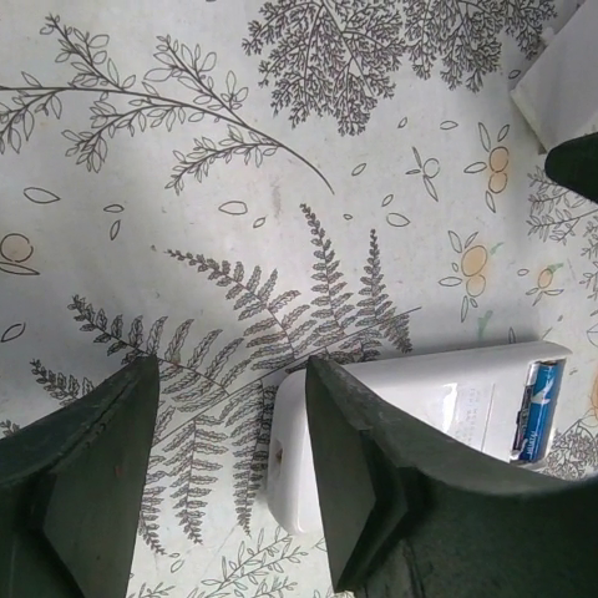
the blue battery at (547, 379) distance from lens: 21 centimetres.
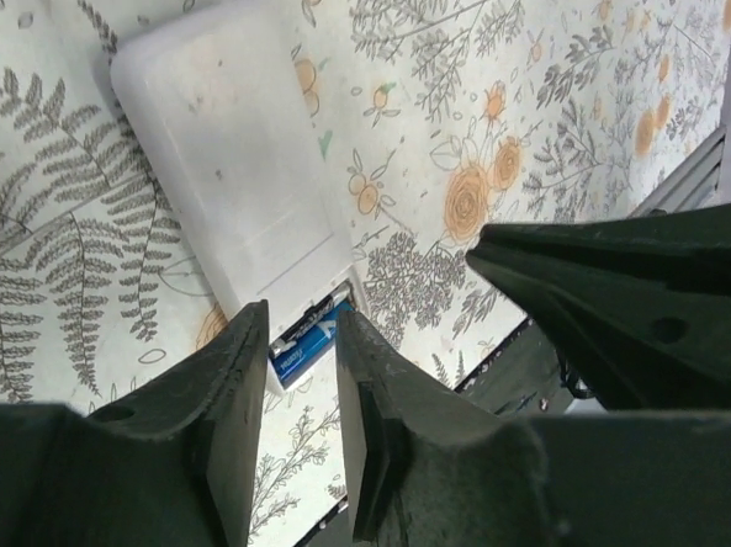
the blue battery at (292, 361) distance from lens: 20 centimetres.
